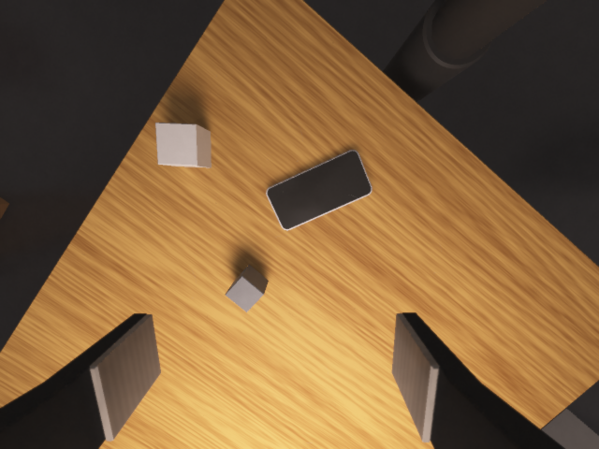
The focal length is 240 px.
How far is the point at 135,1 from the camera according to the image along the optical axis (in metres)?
1.03

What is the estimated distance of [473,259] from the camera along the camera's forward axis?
370 mm

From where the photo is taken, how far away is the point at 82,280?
38.4cm

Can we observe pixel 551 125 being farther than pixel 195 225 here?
Yes

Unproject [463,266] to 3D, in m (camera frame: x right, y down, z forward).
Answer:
(0.251, 0.064, 0.372)

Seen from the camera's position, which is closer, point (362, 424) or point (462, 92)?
point (362, 424)

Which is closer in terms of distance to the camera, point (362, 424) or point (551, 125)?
point (362, 424)

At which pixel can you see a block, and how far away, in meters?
(247, 288), 0.333 meters

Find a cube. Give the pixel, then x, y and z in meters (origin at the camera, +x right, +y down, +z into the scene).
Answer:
[182,145], at (-0.142, -0.097, 0.298)

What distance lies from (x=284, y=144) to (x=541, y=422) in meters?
0.64

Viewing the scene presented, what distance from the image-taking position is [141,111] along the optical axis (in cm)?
110.4

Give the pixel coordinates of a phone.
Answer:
(319, 190)

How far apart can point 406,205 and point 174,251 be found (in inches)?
13.99

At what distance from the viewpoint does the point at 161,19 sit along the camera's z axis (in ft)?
3.40

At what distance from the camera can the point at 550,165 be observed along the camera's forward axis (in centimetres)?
112.4

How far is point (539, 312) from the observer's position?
38.4cm

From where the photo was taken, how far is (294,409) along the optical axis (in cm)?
42.2

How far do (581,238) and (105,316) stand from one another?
186.0 centimetres

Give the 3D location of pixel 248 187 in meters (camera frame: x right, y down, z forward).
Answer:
(-0.074, -0.054, 0.355)

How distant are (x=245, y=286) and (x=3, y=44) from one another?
65.48 inches
